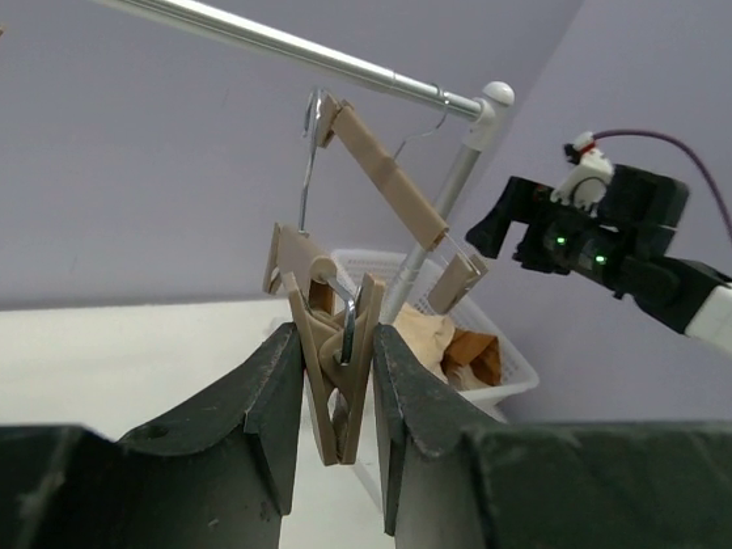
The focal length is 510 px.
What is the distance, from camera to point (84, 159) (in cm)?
57.7

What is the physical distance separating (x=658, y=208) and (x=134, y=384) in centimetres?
61.2

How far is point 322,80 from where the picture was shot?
2.200ft

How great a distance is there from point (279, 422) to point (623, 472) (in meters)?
0.08

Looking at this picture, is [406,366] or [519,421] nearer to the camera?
[406,366]

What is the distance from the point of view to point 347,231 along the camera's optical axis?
892 mm

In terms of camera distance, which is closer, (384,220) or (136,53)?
(136,53)

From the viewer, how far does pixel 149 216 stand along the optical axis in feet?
2.20

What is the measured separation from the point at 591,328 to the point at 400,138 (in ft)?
1.42

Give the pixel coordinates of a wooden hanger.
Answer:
(339, 375)

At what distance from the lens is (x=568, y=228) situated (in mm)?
554

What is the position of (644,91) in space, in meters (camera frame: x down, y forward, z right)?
(-0.270, 0.756, 0.411)

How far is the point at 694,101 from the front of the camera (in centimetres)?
70.8

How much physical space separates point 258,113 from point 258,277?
291 mm

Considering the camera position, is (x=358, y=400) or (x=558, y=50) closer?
(x=358, y=400)

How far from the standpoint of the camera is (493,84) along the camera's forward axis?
48.1cm

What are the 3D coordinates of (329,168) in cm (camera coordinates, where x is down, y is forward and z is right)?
(-16.1, 77.7, -5.6)

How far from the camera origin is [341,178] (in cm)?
80.5
